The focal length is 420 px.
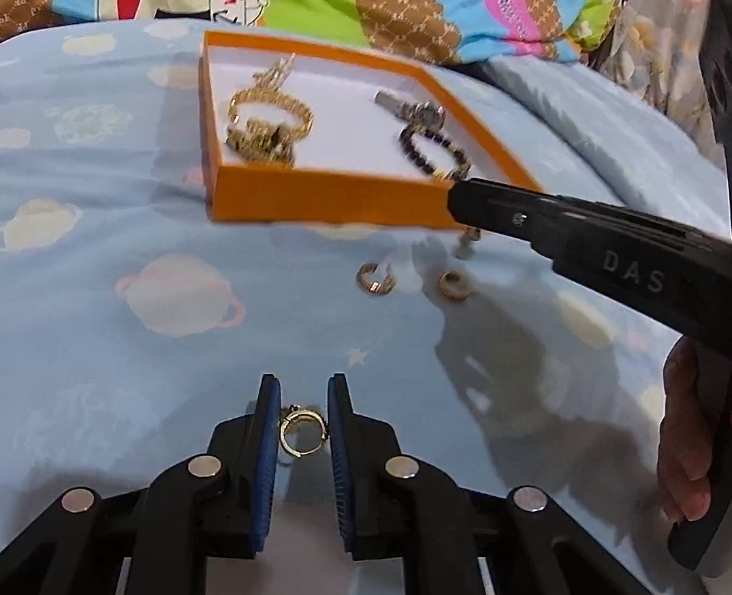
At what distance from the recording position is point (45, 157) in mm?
167

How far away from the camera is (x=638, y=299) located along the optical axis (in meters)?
0.090

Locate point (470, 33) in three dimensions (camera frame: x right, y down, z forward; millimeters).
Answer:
(170, -384, 520)

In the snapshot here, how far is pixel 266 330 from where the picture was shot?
0.518 ft

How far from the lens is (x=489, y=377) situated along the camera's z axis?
18.3 cm

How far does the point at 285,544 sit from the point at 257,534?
58mm

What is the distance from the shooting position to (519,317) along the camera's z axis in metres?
0.215

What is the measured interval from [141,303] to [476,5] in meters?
0.711

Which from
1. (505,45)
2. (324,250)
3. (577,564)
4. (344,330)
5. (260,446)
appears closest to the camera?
(577,564)

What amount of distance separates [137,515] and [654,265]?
12.5 centimetres

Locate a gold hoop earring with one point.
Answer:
[300,433]

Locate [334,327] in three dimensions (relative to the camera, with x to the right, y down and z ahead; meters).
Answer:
(-0.013, 0.012, 0.170)

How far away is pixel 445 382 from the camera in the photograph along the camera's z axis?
0.173 m

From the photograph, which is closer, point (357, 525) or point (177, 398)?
point (357, 525)

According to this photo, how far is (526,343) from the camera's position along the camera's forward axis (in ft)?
0.671

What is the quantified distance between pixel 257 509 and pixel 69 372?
0.309 ft

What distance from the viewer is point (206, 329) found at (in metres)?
0.148

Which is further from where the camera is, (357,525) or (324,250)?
(324,250)
